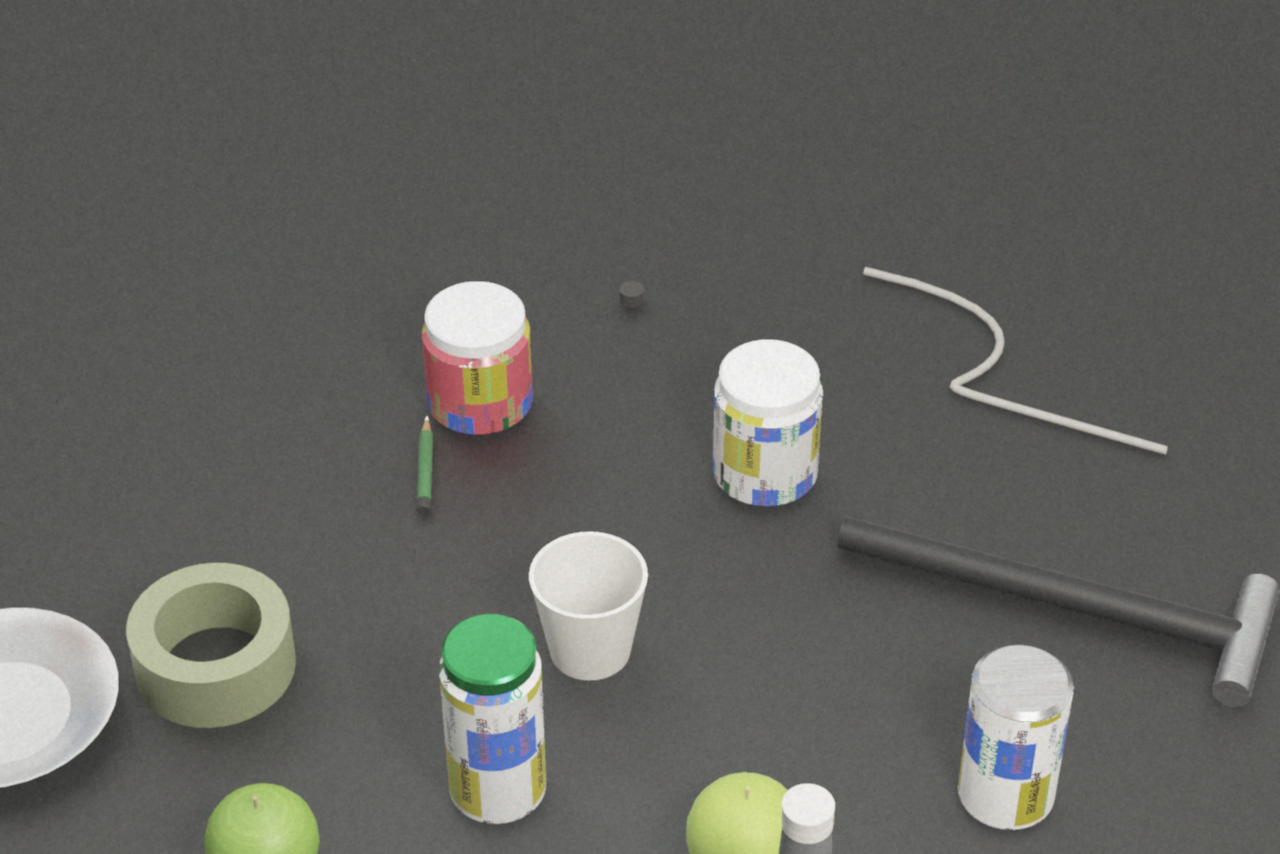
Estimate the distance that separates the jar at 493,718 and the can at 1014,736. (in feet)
About 1 ft
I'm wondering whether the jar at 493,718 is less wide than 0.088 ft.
No
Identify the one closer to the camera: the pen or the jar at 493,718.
The jar
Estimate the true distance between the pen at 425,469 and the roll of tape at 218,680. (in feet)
About 1 ft
